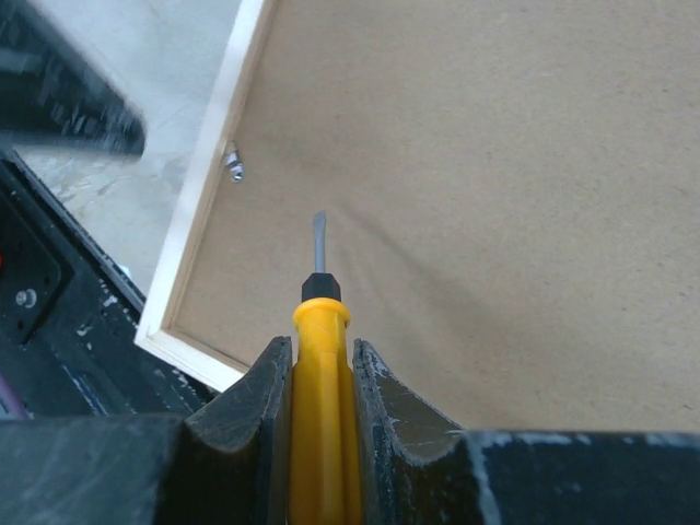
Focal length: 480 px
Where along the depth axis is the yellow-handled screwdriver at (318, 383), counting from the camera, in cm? I'd estimate 10.3 cm.
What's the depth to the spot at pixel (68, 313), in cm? I'd say 31.3 cm.
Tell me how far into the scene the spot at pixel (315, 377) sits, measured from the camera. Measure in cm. 10.6 cm, roughly.
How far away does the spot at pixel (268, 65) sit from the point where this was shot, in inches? 9.8 in, roughly.
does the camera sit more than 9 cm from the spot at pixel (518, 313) yep
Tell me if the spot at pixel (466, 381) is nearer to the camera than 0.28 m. yep
